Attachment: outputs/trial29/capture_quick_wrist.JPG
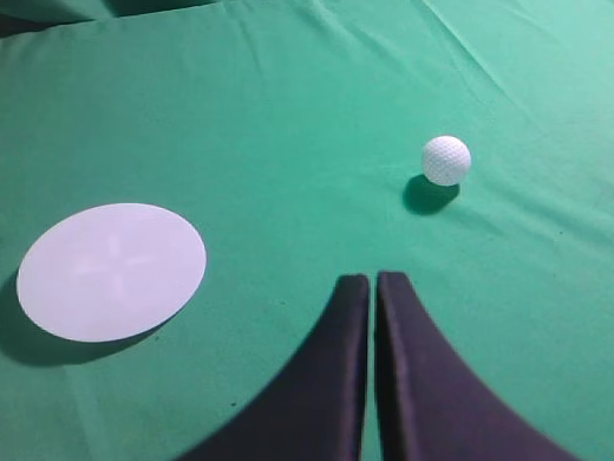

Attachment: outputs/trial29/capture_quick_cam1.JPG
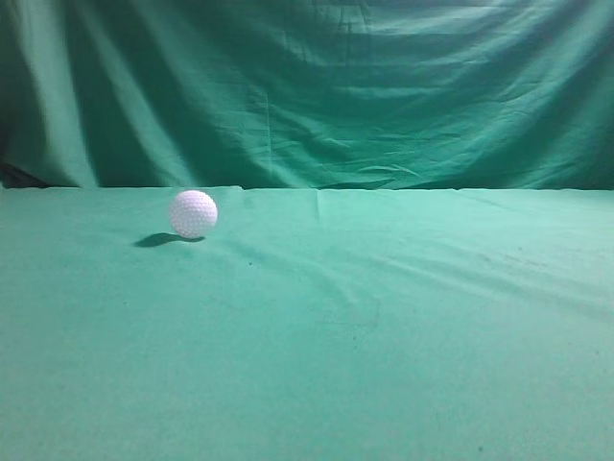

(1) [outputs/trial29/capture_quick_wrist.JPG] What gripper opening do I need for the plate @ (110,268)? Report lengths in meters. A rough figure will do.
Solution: approximately 0.12 meters
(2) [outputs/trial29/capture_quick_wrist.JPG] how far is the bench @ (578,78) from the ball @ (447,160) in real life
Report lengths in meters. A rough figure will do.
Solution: approximately 0.23 meters
